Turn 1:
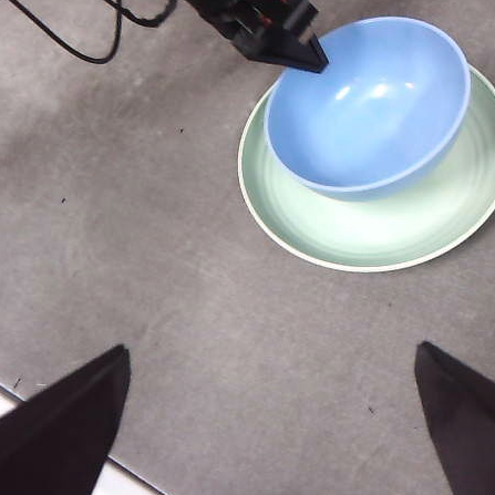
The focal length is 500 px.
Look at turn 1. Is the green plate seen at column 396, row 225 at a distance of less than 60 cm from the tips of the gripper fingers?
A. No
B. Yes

B. Yes

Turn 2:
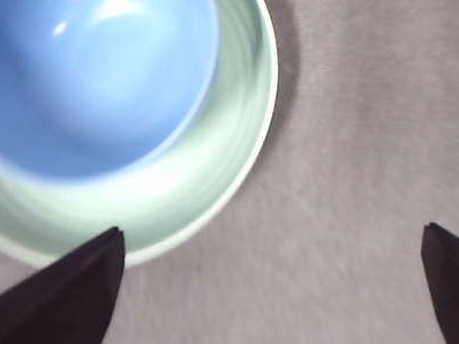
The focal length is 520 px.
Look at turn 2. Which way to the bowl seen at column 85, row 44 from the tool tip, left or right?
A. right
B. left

B. left

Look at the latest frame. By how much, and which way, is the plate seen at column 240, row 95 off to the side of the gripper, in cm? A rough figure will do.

left 2 cm

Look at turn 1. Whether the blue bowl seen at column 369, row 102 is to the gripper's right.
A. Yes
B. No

A. Yes

